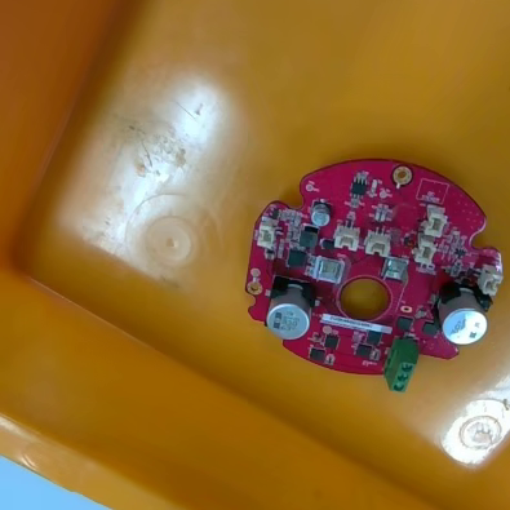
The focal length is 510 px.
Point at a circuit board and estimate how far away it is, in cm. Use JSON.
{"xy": [413, 233], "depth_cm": 17.9}
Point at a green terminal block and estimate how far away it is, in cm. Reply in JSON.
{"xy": [400, 362], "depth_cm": 19.4}
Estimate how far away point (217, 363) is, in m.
0.222
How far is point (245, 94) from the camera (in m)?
0.177
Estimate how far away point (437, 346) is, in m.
0.203
